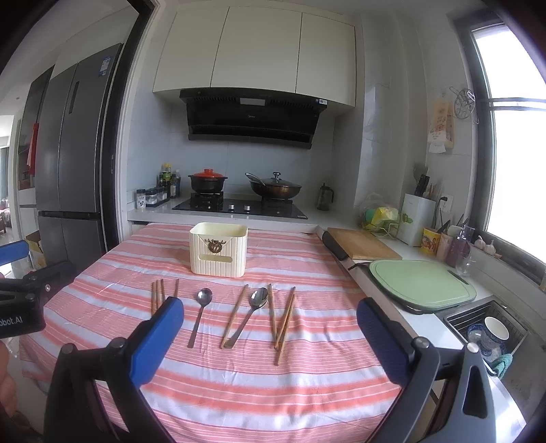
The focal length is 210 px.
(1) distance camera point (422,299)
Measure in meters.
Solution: The camera is 0.403 meters from point (422,299).
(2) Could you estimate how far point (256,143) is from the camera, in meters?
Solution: About 1.444 meters.
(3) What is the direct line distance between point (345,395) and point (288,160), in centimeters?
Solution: Roughly 149.8 centimeters in a straight line.
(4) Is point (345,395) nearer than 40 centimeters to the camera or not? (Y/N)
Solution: Y
